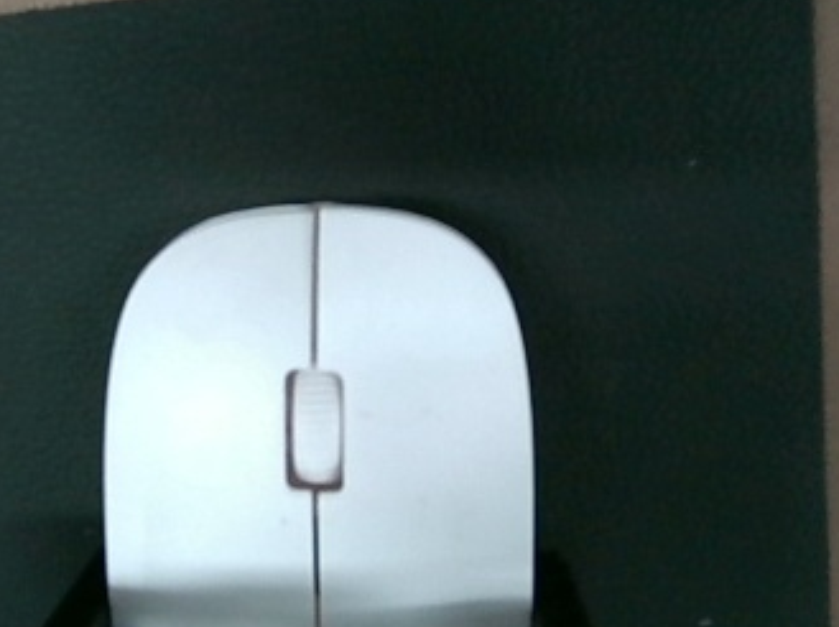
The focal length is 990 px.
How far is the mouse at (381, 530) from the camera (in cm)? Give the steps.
Physical span: about 5.6 cm
Opposite edges: (105, 530), (534, 530)
Apparent span = 534 - 105 = 429 px
Distance from the camera = focal length * physical span / apparent span = 990 * 5.6 / 429 = 12.9 cm
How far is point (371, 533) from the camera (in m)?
0.126
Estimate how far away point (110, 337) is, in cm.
14.7
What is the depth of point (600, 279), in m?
0.145
